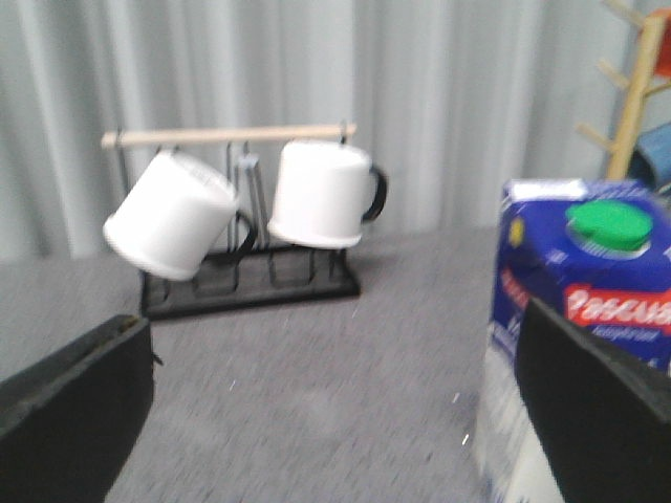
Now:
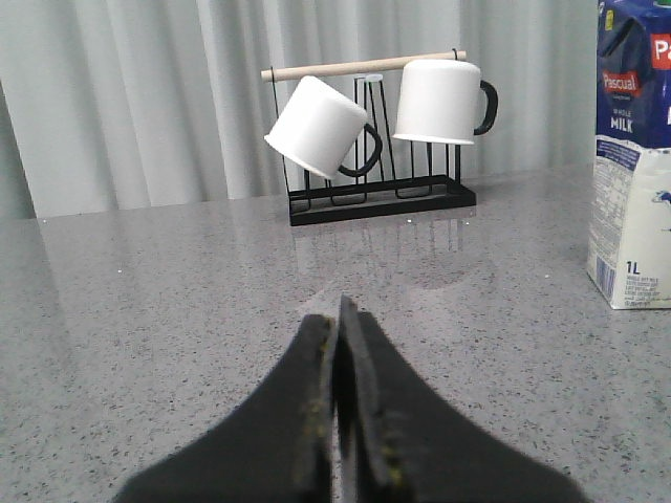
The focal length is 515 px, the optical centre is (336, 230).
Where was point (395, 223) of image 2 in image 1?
[268, 325]
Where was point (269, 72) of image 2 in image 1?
[113, 138]
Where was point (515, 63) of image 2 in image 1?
[411, 125]
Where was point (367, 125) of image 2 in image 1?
[239, 211]
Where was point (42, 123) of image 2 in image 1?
out of view
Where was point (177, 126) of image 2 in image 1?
[0, 169]
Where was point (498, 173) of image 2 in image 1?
[387, 235]
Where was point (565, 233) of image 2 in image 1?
[450, 364]
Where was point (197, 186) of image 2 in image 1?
[29, 239]
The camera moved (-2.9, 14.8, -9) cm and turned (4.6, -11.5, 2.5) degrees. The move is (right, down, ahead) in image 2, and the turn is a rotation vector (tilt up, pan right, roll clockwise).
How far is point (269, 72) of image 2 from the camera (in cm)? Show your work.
In image 1: (113, 138)
Lens distortion: small
Without the rotation = (113, 138) rotated by (-4.6, 11.5, -2.5) degrees = (226, 192)
Shift in y = 192 - 72 = 120 px
Pixels from centre = 192 - 230 = -38 px
Depth = (focal length · move down - pixels from centre · move ahead) / shift = (515 · 14.8 - (-38) · (-9)) / 120 = (7622 - 342) / 120 = 7280 / 120 = 60.7 cm
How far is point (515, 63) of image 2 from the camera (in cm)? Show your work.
In image 1: (411, 125)
Lens distortion: small
Without the rotation = (411, 125) rotated by (-4.6, 11.5, -2.5) degrees = (515, 158)
Shift in y = 158 - 63 = 95 px
Pixels from centre = 158 - 230 = -72 px
Depth = (focal length · move down - pixels from centre · move ahead) / shift = (515 · 14.8 - (-72) · (-9)) / 95 = (7622 - 648) / 95 = 6974 / 95 = 73.4 cm
